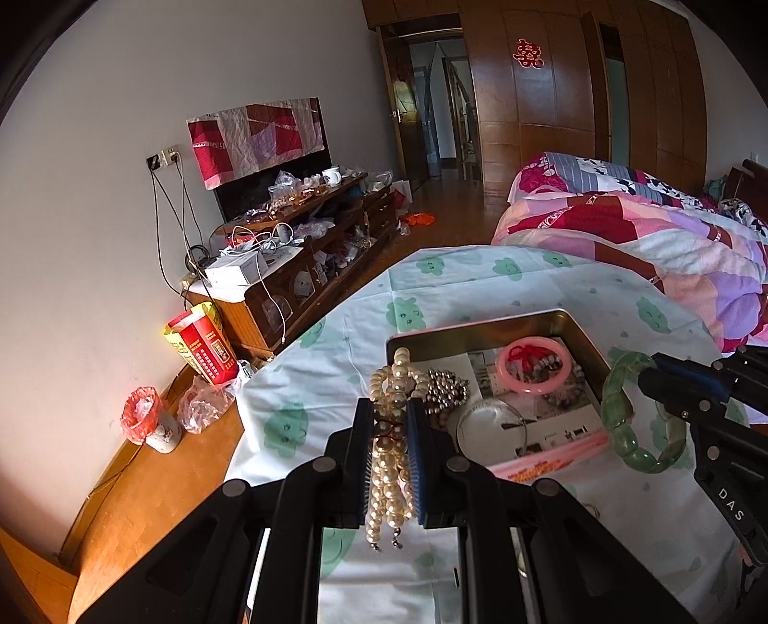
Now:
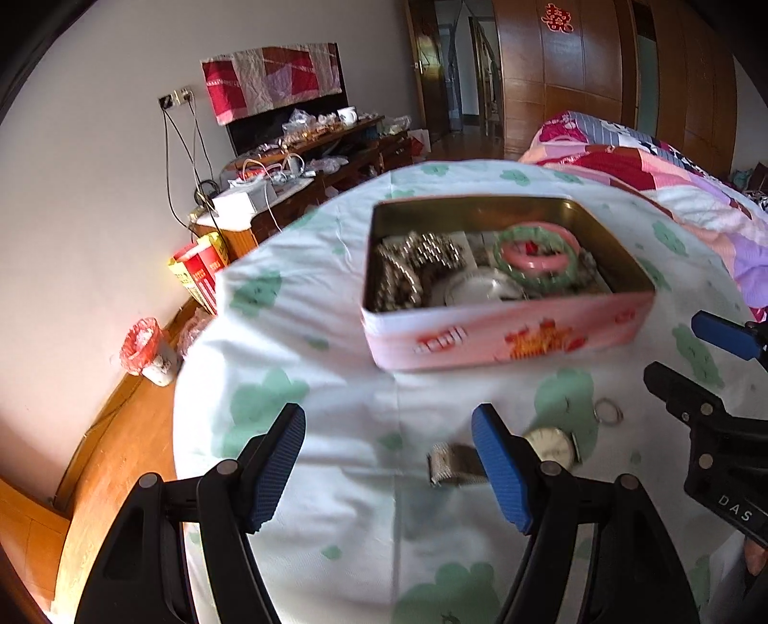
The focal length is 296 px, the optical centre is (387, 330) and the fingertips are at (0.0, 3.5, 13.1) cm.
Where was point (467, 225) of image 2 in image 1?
[469, 346]
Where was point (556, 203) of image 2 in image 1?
[549, 315]
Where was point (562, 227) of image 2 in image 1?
[554, 338]
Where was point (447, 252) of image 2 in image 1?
[456, 389]
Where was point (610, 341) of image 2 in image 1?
[592, 454]
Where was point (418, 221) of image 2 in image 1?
[425, 346]
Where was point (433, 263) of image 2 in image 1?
[446, 406]
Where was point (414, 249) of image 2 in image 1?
[427, 393]
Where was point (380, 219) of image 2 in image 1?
[392, 353]
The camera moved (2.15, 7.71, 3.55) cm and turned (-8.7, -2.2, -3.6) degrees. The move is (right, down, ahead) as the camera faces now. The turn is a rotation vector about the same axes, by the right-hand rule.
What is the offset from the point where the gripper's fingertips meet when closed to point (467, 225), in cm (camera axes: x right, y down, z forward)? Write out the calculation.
In image 1: (469, 346)
Lens distortion: too large to triangulate
Depth by eye ≈ 26.2 cm
Right of the camera ≈ 7.7 cm
Down from the camera ≈ -10.0 cm
Offset = (right, down, depth) - fingertips = (7.7, -10.0, 26.2) - (0.0, 3.5, 13.1) = (7.7, -13.5, 13.1) cm
Is that point where the fingertips would close? no
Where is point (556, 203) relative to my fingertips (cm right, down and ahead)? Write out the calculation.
In image 1: (549, 315)
Lens distortion: too large to triangulate
Depth by eye ≈ 23.2 cm
Right of the camera ≈ 16.3 cm
Down from the camera ≈ -12.3 cm
Offset = (right, down, depth) - fingertips = (16.3, -12.3, 23.2) - (0.0, 3.5, 13.1) = (16.3, -15.8, 10.1) cm
Is that point where the fingertips would close? no
